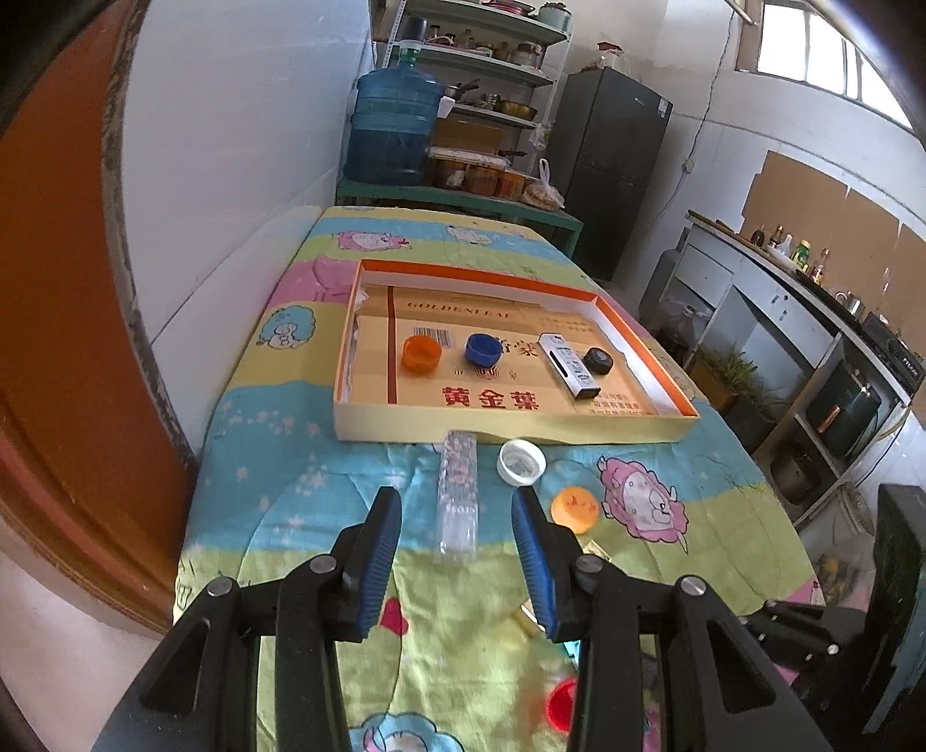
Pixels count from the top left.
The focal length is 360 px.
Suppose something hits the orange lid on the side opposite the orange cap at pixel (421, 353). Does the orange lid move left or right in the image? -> left
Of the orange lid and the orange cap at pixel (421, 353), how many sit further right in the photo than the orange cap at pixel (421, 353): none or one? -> one
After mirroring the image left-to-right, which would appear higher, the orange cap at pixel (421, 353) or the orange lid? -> the orange cap
